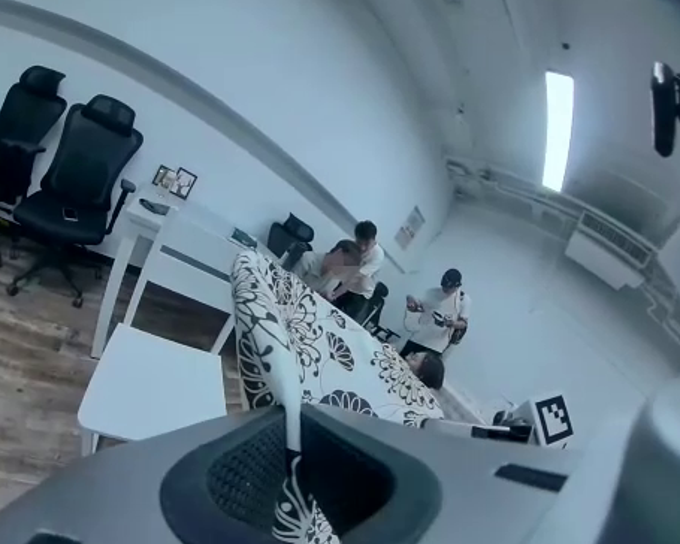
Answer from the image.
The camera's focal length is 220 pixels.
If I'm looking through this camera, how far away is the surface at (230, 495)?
4.9 centimetres
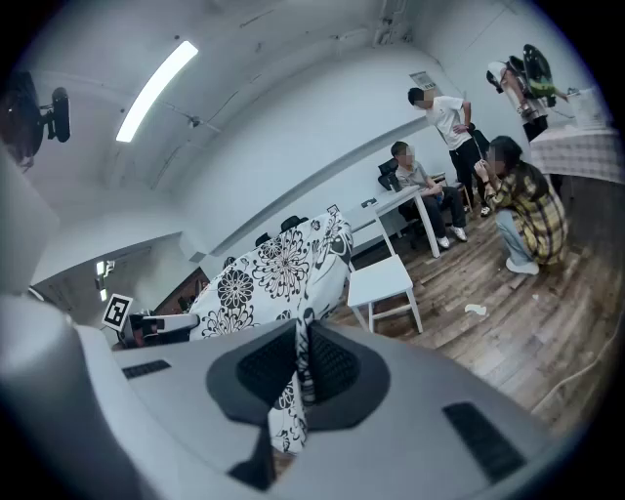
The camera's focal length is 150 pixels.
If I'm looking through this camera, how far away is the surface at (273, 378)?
7.5 centimetres
